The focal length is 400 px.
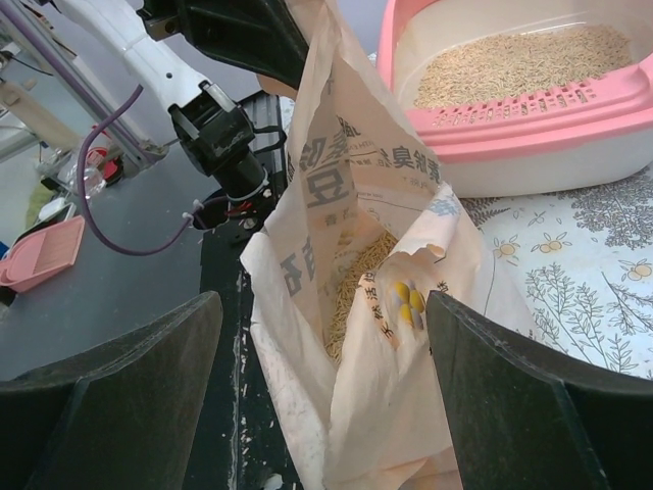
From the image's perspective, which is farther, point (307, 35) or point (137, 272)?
point (137, 272)

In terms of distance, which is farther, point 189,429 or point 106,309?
point 106,309

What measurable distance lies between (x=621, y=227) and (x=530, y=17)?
36.2 centimetres

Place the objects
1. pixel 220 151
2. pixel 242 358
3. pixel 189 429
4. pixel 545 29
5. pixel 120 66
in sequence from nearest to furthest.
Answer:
pixel 189 429 → pixel 242 358 → pixel 220 151 → pixel 545 29 → pixel 120 66

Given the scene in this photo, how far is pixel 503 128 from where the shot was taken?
1.020ft

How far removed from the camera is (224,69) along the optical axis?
750 millimetres

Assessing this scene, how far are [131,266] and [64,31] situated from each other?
430 millimetres

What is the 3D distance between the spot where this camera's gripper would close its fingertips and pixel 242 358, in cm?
26.4

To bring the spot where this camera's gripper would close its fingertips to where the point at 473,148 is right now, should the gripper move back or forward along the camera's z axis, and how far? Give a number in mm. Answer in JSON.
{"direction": "forward", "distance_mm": 167}

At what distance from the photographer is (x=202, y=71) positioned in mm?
741

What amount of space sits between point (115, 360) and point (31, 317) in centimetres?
65.6

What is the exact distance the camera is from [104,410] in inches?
2.84

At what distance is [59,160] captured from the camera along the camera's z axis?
91.4 centimetres

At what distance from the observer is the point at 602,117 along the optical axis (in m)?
0.283

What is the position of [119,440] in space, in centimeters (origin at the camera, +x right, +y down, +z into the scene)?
(-4.0, 3.7, 7.7)

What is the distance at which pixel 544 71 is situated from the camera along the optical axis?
439 millimetres

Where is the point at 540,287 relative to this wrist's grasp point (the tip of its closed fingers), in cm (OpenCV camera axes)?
(16.8, 1.1, 16.3)

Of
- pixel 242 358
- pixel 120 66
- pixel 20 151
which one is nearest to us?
pixel 242 358

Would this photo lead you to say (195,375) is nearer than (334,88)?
Yes

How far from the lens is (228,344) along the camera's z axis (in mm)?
402

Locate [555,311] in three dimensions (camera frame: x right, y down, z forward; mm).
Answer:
(170, 46, 295)

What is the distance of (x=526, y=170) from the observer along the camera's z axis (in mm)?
332

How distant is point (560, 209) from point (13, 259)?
81.8 cm

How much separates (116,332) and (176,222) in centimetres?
18.7

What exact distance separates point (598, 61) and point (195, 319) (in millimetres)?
512

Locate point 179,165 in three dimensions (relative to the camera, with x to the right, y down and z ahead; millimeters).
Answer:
(-272, -154, 735)

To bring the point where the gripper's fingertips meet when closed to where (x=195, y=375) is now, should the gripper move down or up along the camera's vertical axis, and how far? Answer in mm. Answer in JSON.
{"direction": "down", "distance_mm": 19}
